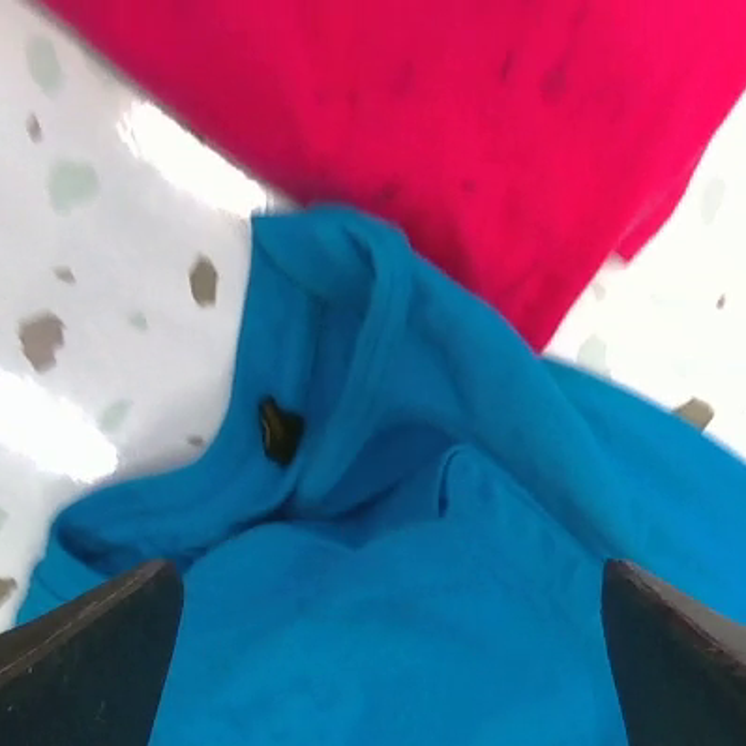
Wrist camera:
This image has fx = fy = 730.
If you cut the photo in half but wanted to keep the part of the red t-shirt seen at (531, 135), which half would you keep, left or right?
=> Right.
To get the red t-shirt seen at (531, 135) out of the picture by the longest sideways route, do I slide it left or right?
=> Left.
